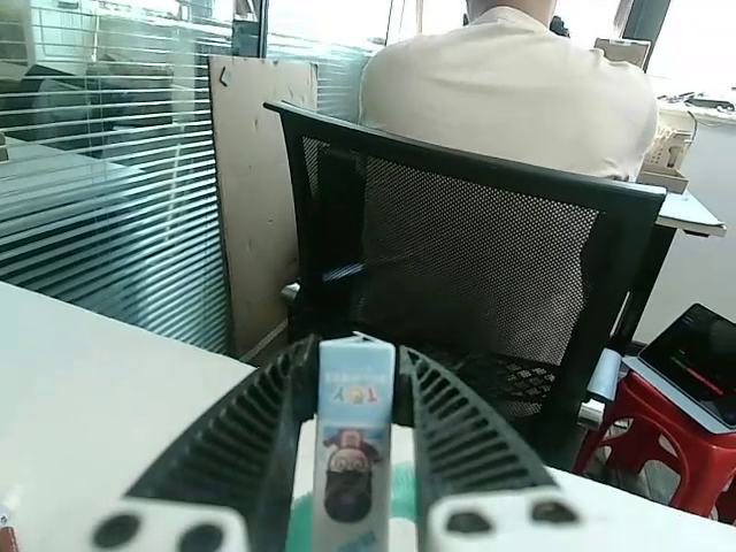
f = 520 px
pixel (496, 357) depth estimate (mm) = 719
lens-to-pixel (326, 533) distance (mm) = 123
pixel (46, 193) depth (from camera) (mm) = 812
